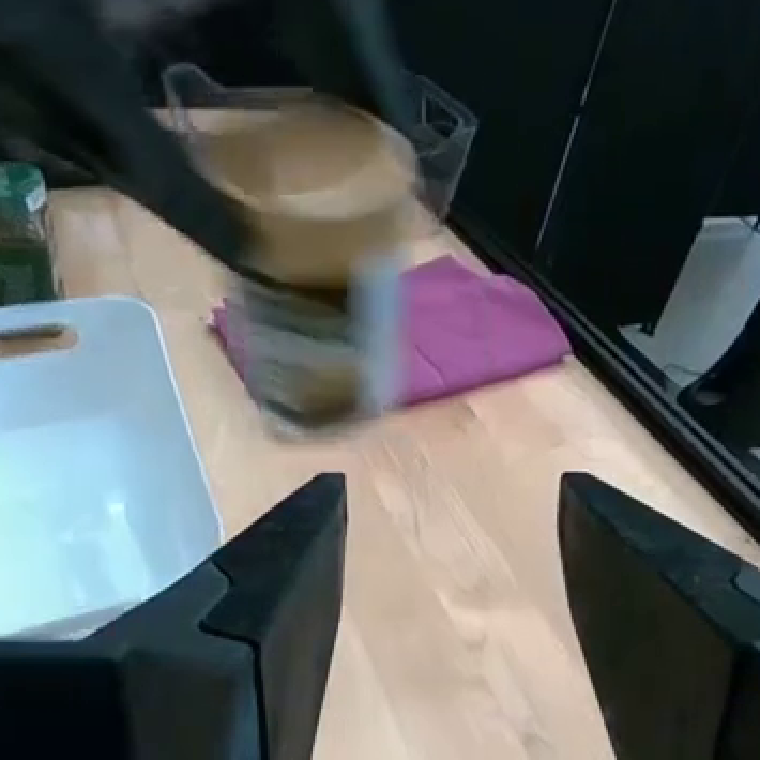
The TCP must translate sideways to align with the green-lidded jar at 3,185, by 238 millimetres left.
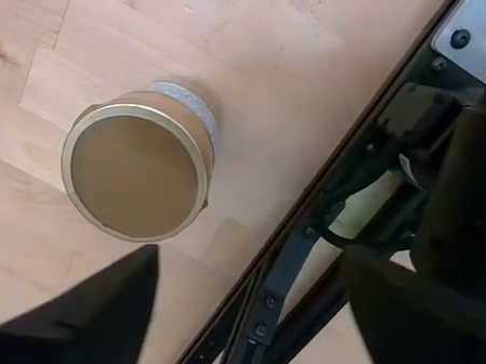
The TCP must translate sideways to align with the tan-lidded jar at 140,152, by 40 millimetres left.
